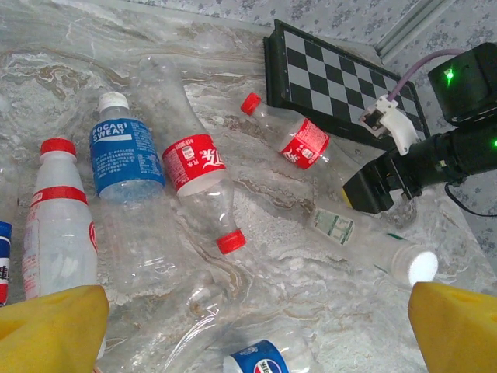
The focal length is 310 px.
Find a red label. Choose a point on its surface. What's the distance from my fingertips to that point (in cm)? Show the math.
Where the fingertips would meet: at (256, 301), depth ~ 9.3 cm
Red label: at (309, 141), depth ~ 40.9 cm
Ahead = object depth - fingertip depth = 40.9 - 9.3 = 31.6 cm
Right of the fingertips ~ 7.5 cm
Down from the fingertips ~ -9.6 cm
Straight-line distance = sqrt(ahead**2 + right**2 + down**2) = sqrt(31.6**2 + 7.5**2 + (-9.6)**2) = 33.9 cm
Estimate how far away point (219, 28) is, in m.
0.52
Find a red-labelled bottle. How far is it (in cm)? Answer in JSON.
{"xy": [196, 169], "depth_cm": 31.8}
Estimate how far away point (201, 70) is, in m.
0.46
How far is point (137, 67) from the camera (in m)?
0.41
